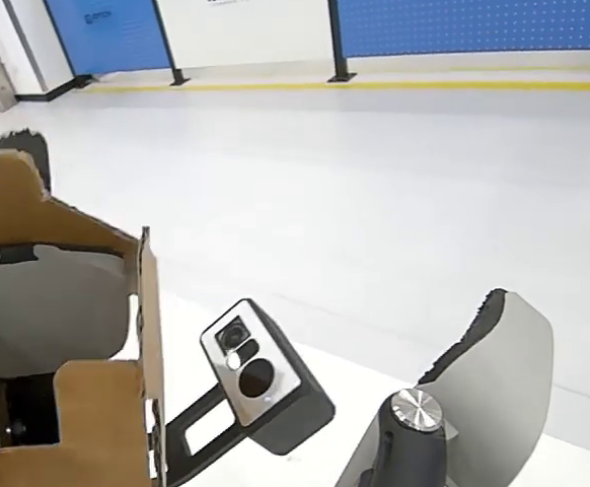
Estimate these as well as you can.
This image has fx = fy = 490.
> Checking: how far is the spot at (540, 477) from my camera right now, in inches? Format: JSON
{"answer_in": 17.5}
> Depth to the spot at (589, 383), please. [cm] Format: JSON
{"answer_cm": 131.3}
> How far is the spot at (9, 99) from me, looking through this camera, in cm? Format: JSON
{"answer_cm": 407.5}
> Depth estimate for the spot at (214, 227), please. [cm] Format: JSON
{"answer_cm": 211.3}
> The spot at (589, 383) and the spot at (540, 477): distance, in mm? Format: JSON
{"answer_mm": 1007}
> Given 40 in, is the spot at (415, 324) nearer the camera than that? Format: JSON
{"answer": false}
